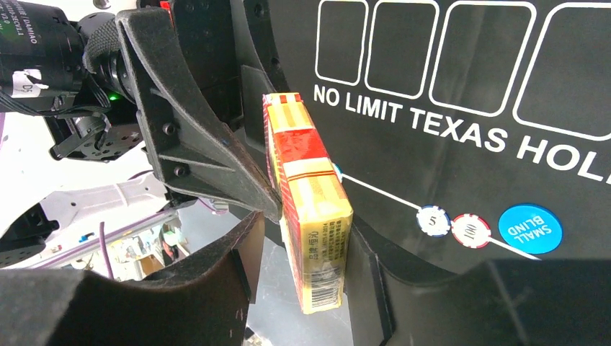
The gripper's remaining advance to be level with the blue button disc at (529,225) is 6.9 cm.
The arm's lateral step to align the jaws with the blue button disc at (529,225) is 21.5 cm to the right.
